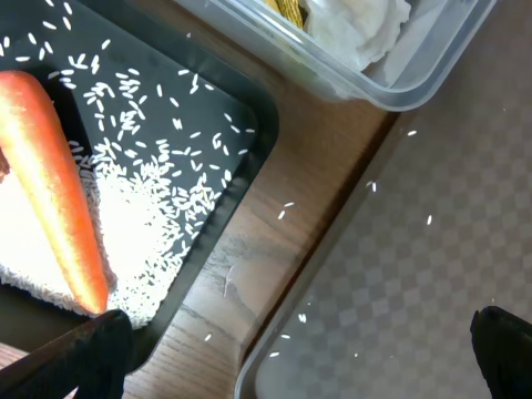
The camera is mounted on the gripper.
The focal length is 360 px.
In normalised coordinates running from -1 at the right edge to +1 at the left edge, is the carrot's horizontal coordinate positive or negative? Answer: positive
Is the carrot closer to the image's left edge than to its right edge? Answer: yes
